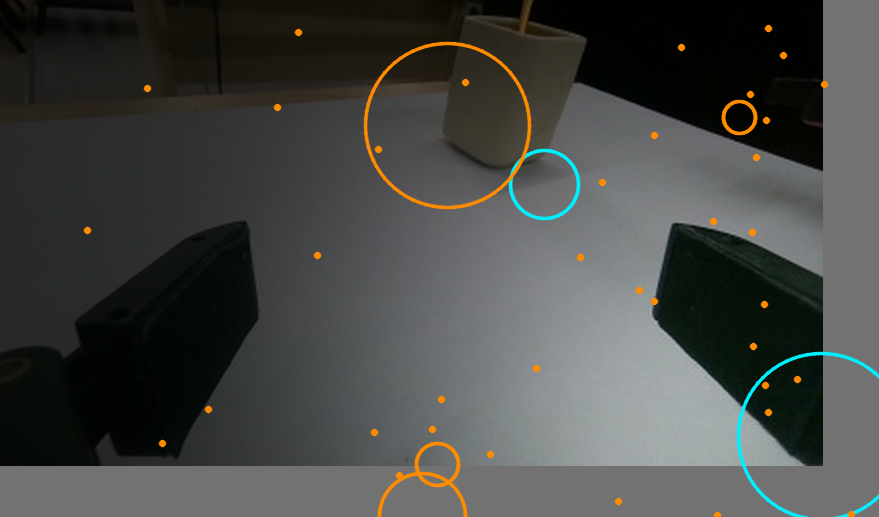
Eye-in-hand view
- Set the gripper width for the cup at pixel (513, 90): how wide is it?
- Looks like 94 millimeters.
